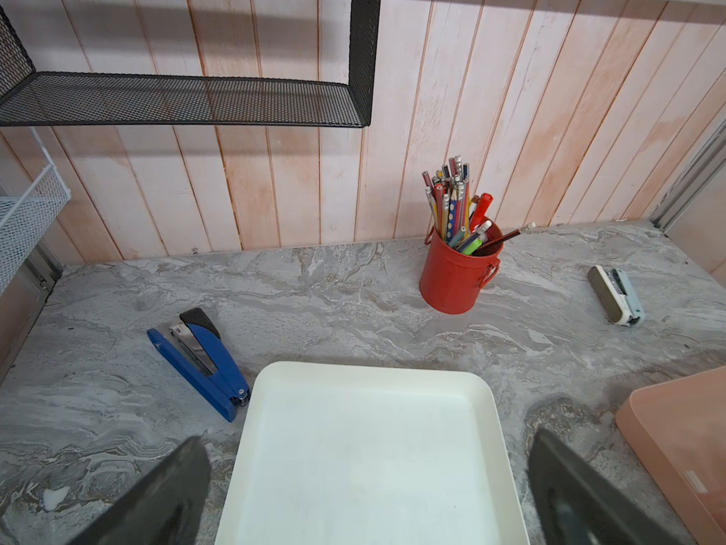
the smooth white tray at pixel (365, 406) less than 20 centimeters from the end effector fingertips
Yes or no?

No

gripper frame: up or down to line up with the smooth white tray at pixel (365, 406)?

Down

